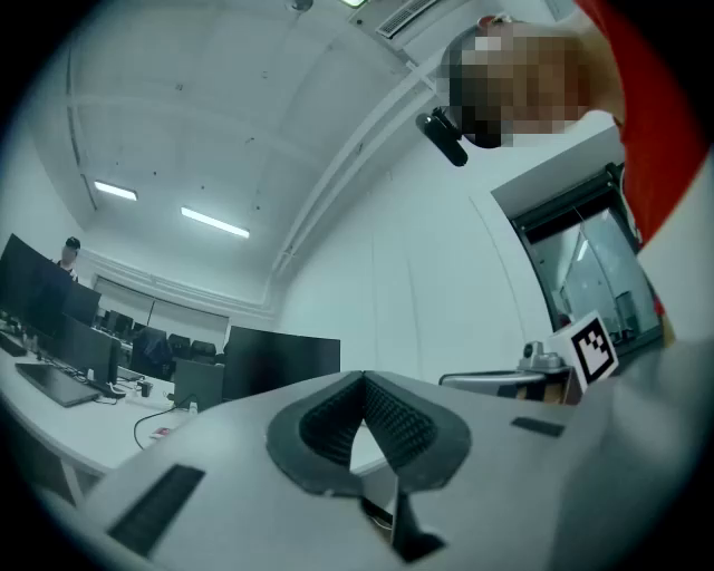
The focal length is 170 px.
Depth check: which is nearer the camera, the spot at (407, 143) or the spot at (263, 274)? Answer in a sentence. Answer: The spot at (407, 143) is closest.
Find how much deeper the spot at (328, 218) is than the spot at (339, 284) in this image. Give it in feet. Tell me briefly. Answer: 2.8ft, approximately.
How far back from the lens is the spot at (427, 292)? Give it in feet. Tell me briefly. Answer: Looks like 3.0ft.
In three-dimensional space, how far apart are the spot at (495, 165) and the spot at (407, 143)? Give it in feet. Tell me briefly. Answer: Looks like 3.8ft.
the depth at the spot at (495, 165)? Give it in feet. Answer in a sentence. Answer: I'd say 2.2ft.
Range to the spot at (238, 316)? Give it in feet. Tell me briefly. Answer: Estimated at 11.8ft.
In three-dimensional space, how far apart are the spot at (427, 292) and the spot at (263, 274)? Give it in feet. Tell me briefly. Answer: Around 13.4ft.
